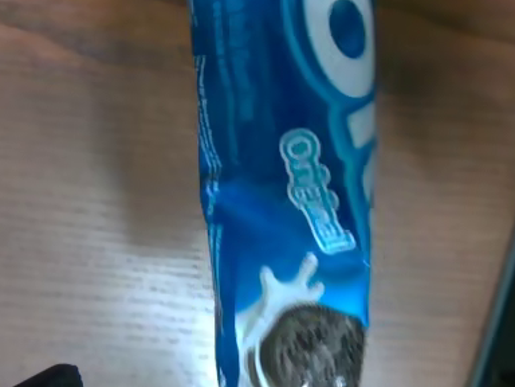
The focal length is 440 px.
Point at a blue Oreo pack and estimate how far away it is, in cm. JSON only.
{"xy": [284, 45], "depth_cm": 9.0}
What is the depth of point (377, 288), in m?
0.154
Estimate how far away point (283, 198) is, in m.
0.104
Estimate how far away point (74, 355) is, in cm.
15.3
